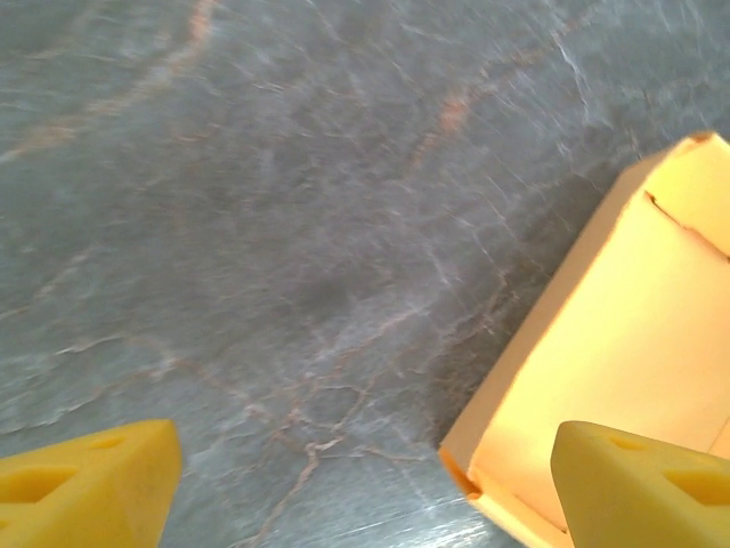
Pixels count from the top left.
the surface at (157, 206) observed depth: 17.8 centimetres
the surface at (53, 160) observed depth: 17.5 centimetres
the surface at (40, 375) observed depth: 16.9 centimetres
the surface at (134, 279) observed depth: 17.5 centimetres
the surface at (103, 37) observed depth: 18.1 centimetres
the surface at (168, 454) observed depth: 9.0 centimetres
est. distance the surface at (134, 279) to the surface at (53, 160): 5.7 centimetres
